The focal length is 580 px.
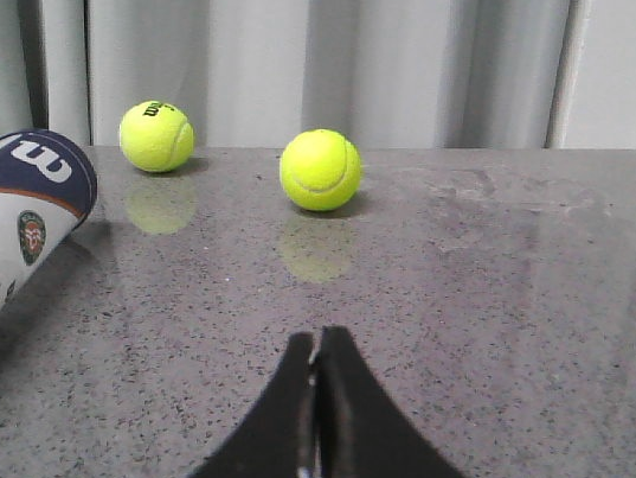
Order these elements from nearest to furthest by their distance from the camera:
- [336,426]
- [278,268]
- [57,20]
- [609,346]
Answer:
[336,426] → [609,346] → [278,268] → [57,20]

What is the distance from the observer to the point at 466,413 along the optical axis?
26.0cm

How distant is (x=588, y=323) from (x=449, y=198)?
21.3 cm

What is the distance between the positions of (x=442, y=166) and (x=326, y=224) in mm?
218

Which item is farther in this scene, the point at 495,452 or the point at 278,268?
the point at 278,268

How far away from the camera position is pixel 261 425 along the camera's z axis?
0.264ft

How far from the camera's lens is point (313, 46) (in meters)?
0.640

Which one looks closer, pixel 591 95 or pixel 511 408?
pixel 511 408

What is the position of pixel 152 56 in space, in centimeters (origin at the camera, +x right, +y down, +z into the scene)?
(-17.9, -19.7, 62.6)

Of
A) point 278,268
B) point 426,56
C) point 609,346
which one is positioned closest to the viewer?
point 609,346

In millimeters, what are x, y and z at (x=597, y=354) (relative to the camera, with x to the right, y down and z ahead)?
(144, 59, 307)

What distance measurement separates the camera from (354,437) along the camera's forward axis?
0.255 feet

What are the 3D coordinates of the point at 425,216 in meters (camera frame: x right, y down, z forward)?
(0.090, -0.019, 0.484)

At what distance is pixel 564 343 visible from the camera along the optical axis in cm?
31.5

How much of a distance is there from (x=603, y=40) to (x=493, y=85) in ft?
0.415

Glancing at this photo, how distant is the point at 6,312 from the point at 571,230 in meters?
0.400

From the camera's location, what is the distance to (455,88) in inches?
27.20

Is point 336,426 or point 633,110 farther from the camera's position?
point 633,110

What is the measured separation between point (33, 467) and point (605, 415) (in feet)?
0.775

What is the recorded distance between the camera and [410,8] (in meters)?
0.646

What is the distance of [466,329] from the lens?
0.324m

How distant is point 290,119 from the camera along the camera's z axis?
2.194ft

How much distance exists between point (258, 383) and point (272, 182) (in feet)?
0.999
